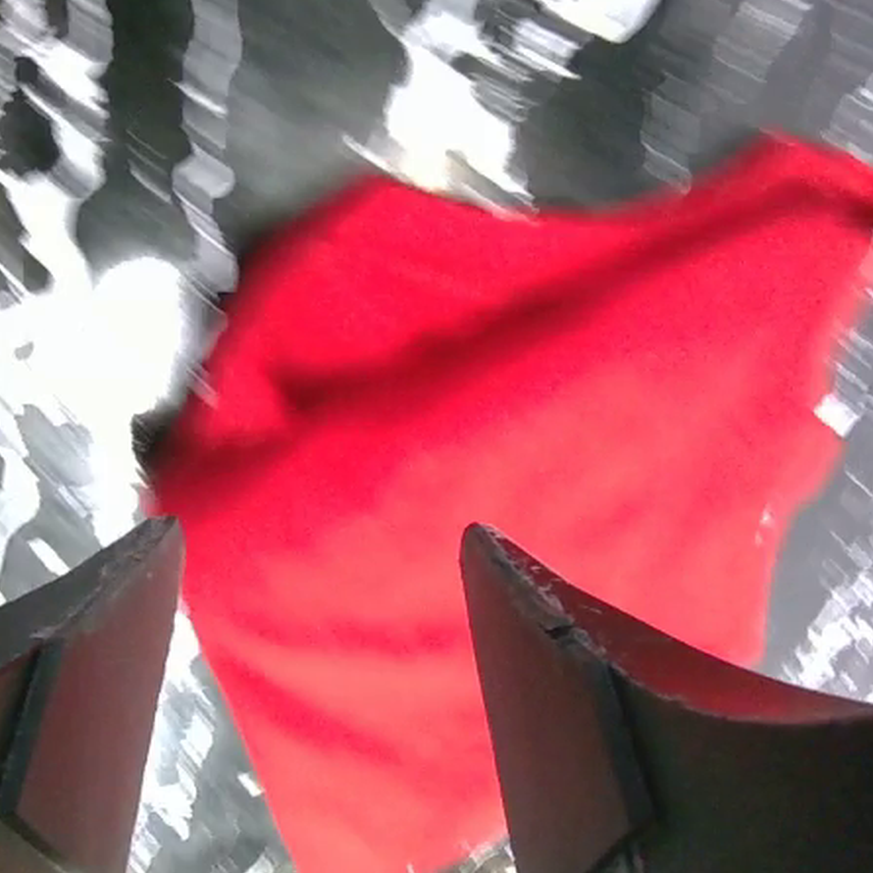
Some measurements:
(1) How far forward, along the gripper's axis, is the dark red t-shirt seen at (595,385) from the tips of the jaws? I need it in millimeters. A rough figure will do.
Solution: 79
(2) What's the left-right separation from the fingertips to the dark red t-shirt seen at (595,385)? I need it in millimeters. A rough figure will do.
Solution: right by 81
